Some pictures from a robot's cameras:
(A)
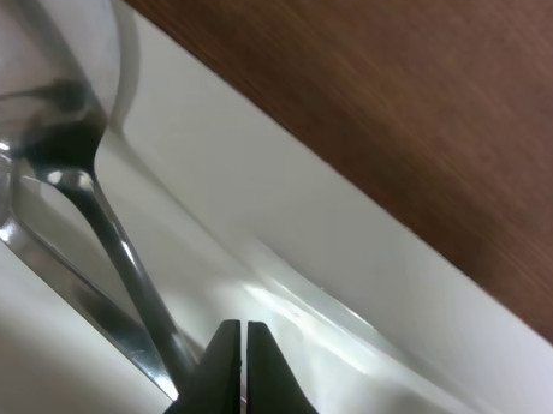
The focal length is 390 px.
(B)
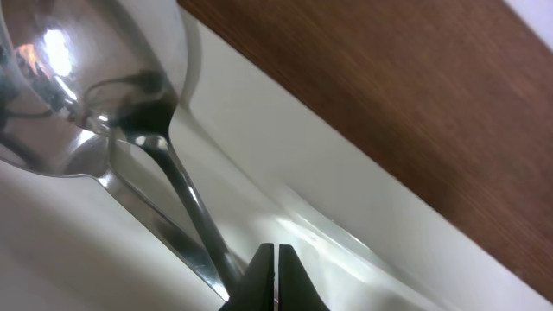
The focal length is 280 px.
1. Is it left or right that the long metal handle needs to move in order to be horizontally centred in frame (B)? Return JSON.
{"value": "right"}
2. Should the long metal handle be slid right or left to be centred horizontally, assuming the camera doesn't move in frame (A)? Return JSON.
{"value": "right"}
